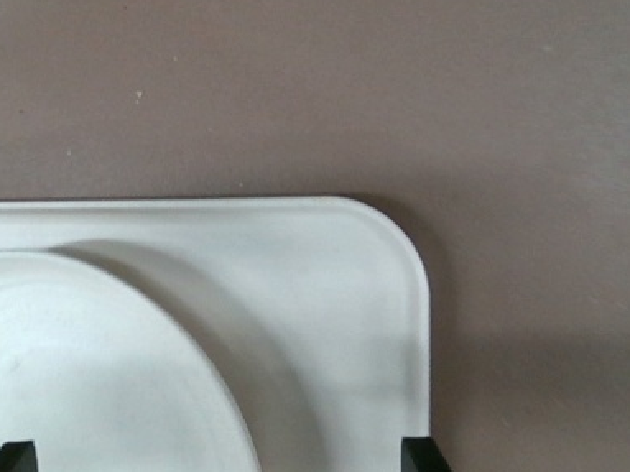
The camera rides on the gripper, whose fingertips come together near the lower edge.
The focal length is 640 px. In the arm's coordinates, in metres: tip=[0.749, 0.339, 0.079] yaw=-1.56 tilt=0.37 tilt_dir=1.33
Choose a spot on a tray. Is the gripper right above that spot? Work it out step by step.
Tray: at (375, 316)
Going straight down, the gripper lands at: (301, 379)
Gap right in the picture ≈ 0.028 m
Gap up in the picture ≈ 0.025 m
Picture right, in the arm's axes = (cos(yaw), sin(yaw)) = (cos(-1.56), sin(-1.56)) = (0.011, -1.000)
Picture up, in the arm's axes = (-sin(yaw), cos(yaw)) = (1.000, 0.011)
Move = gap right × picture right + gap up × picture up = 0.028 × (0.011, -1.000) + 0.025 × (1.000, 0.011) = (0.025, -0.028) m
Goal = tip + move = (0.749, 0.339) + (0.025, -0.028) = (0.774, 0.311) m
Length of the move = √(0.025² + (-0.028)²) = 0.038 m
Lined up (within 0.02 m)? 0.038 ≥ 0.02, so no
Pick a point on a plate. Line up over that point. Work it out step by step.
Plate: at (61, 431)
Going straight down, the gripper lands at: (301, 379)
Gap right in the picture ≈ -0.104 m
Gap up in the picture ≈ -0.031 m
Picture right, in the arm's axes = (cos(yaw), sin(yaw)) = (cos(-1.56), sin(-1.56)) = (0.011, -1.000)
Picture up, in the arm's axes = (-sin(yaw), cos(yaw)) = (1.000, 0.011)
Move = gap right × picture right + gap up × picture up = -0.104 × (0.011, -1.000) + (-0.031) × (1.000, 0.011) = (-0.032, 0.104) m
Goal = tip + move = (0.749, 0.339) + (-0.032, 0.104) = (0.717, 0.443) m
Length of the move = √((-0.032)² + 0.104²) = 0.109 m
Lined up already (within 0.02 m)? 0.109 ≥ 0.02, so no
